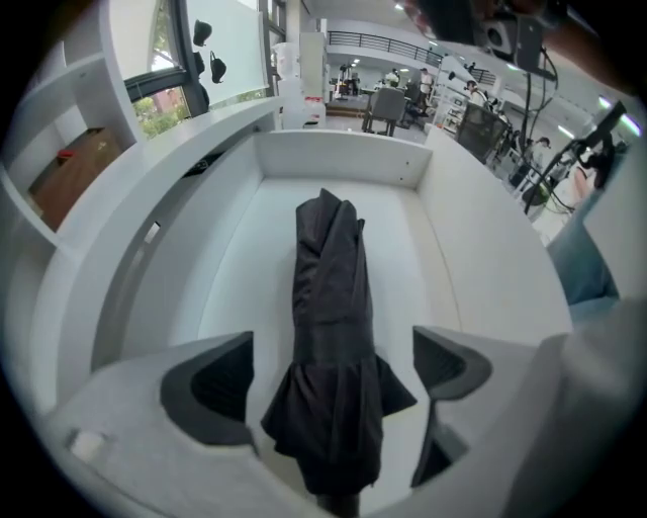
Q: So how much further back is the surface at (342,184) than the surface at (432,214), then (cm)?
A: By about 4.0 cm.
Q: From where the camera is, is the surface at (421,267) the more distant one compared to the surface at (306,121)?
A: No.
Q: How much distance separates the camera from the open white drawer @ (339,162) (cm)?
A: 22.9 cm from the camera.
